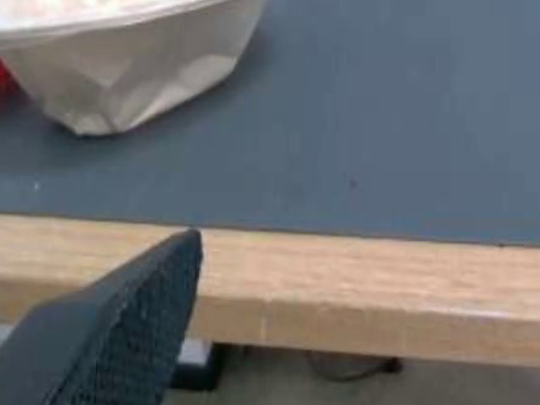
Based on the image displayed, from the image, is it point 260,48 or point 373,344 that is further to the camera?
point 260,48

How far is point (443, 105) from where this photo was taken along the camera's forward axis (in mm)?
370

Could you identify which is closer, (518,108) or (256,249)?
(256,249)

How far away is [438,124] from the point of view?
1.156ft

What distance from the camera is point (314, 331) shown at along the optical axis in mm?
251

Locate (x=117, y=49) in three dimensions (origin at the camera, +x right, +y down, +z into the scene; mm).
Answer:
(-72, -55, 312)

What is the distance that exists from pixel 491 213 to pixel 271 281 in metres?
0.11

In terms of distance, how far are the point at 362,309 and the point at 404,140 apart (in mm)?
122

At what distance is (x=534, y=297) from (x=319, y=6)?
1.059 feet

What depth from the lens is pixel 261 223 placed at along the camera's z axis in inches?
11.68

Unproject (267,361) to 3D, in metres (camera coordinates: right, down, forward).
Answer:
(0.000, 0.255, 1.285)

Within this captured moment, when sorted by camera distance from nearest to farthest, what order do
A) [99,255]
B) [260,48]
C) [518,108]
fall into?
[99,255], [518,108], [260,48]

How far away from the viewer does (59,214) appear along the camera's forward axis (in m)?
0.32

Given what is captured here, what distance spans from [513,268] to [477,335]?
0.04 meters

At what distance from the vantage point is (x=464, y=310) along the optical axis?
235mm

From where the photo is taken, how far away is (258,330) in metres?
0.26

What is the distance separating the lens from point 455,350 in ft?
0.78

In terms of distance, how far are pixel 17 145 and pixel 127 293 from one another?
1.007ft

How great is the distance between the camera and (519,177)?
30.1cm

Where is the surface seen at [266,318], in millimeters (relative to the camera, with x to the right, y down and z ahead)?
(0, 37, 257)

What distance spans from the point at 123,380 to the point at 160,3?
0.757ft

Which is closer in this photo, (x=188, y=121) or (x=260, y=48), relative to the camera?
(x=188, y=121)

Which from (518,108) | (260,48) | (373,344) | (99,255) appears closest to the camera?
(373,344)
